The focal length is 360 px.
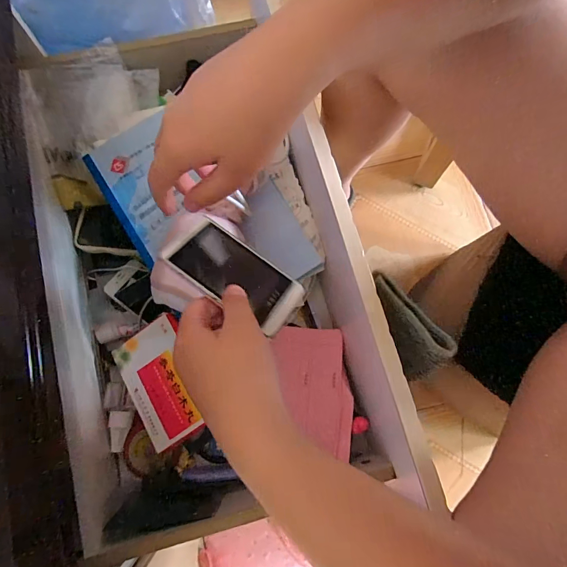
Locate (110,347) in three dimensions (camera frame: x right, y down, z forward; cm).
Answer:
(-21.8, 8.1, 45.0)

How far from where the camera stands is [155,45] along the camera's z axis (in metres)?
0.431

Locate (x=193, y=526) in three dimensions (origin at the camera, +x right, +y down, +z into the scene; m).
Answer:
(-0.084, 0.227, 0.332)

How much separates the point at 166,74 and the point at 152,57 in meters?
0.028

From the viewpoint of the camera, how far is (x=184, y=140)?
0.219m

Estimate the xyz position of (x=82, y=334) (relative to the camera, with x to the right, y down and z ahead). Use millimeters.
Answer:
(-244, 62, 434)

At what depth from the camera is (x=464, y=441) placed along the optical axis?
655mm

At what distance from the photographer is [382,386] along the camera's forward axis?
1.317 ft

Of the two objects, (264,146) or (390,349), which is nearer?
(264,146)

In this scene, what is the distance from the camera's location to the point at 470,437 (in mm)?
655

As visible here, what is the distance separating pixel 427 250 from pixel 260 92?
0.605m

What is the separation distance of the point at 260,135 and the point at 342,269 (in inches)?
9.64

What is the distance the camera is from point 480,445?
650mm

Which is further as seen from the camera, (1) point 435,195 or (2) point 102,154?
(1) point 435,195

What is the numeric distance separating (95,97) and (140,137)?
79 mm

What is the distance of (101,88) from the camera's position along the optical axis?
426mm

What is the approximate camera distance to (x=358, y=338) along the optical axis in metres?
0.428

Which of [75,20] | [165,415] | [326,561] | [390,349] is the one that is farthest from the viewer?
[75,20]

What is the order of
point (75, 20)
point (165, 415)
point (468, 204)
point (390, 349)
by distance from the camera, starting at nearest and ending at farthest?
point (390, 349)
point (165, 415)
point (75, 20)
point (468, 204)

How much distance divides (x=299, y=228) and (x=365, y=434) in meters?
0.238

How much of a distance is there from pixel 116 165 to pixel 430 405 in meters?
0.648

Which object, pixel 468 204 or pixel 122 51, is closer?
pixel 122 51

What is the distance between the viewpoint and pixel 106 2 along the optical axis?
1.381 ft
